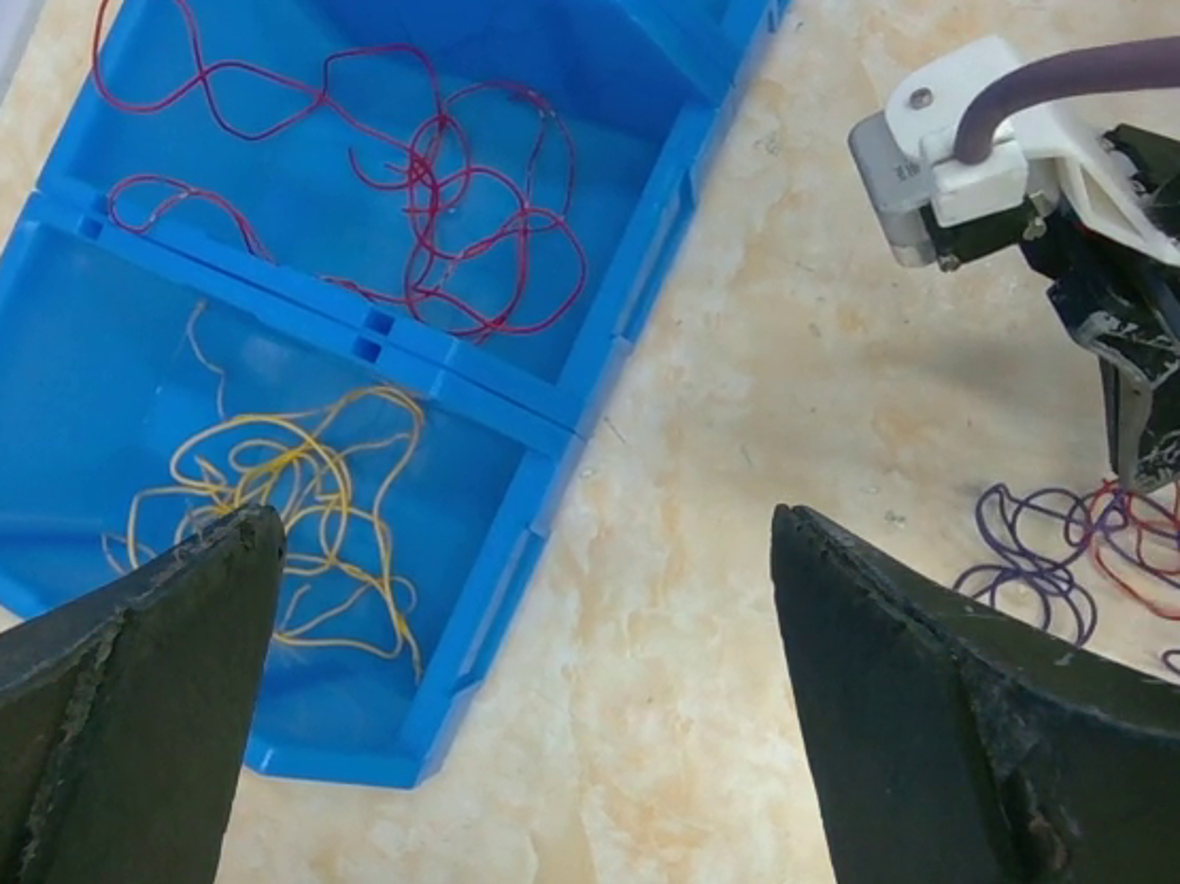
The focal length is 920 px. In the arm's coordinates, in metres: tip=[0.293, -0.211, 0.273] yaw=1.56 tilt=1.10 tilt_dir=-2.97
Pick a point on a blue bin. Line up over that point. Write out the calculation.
Blue bin: at (79, 392)
Where the gripper would land: (727, 571)
Error right in the image: about -0.279 m
Error up in the image: about 0.080 m
Image right, in the arm's axes = (cos(yaw), sin(yaw)) = (cos(1.56), sin(1.56)) = (0.011, 1.000)
Image up, in the arm's axes = (-sin(yaw), cos(yaw)) = (-1.000, 0.011)
Move = error right * image right + error up * image up = -0.279 * (0.011, 1.000) + 0.080 * (-1.000, 0.011) = (-0.083, -0.278) m
Goal = tip + move = (0.293, -0.211) + (-0.083, -0.278) = (0.210, -0.489) m
Distance to move = sqrt((-0.083)^2 + (-0.278)^2) = 0.290 m
Lined up before moving (within 0.02 m)? 0.290 >= 0.02, so no
